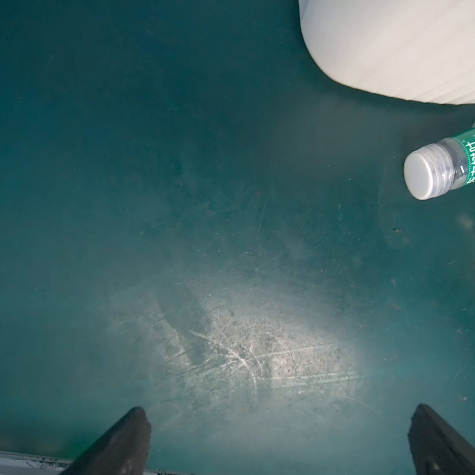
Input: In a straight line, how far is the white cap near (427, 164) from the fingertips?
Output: approx 20.6 cm
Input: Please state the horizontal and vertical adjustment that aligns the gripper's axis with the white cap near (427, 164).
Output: 11.8 cm to the right, 4.1 cm up
